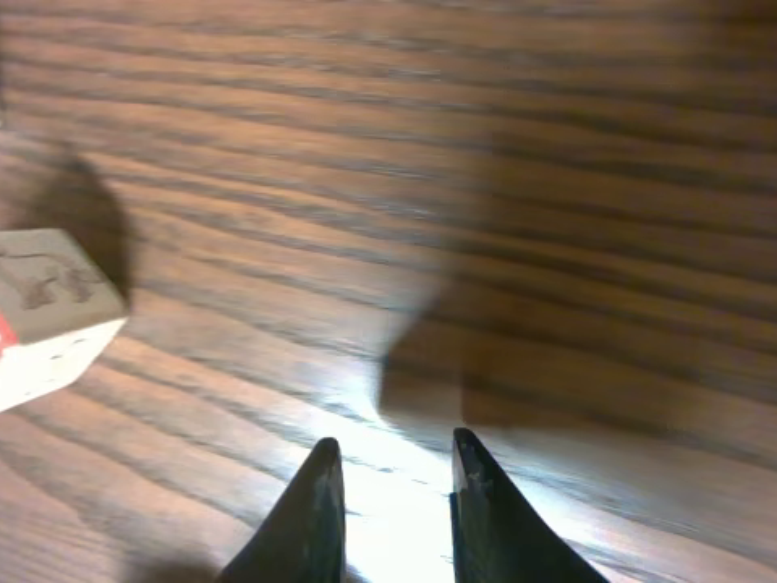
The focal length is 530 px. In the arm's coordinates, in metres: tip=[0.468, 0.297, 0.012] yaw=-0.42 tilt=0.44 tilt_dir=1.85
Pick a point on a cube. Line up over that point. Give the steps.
Cube: at (2, 310)
Spot straight below the gripper: (405, 448)
Error right in the image: about -0.072 m
Error up in the image: about 0.029 m
Image right, in the arm's axes = (cos(yaw), sin(yaw)) = (cos(-0.42), sin(-0.42)) = (0.913, -0.408)
Image up, in the arm's axes = (-sin(yaw), cos(yaw)) = (0.408, 0.913)
Move = error right * image right + error up * image up = -0.072 * (0.913, -0.408) + 0.029 * (0.408, 0.913) = (-0.054, 0.056) m
New position = tip + move = (0.468, 0.297) + (-0.054, 0.056) = (0.414, 0.353) m
Length of the move = sqrt((-0.054)^2 + 0.056^2) = 0.078 m
Lined up to begin with (within 0.02 m)? 0.078 >= 0.02, so no
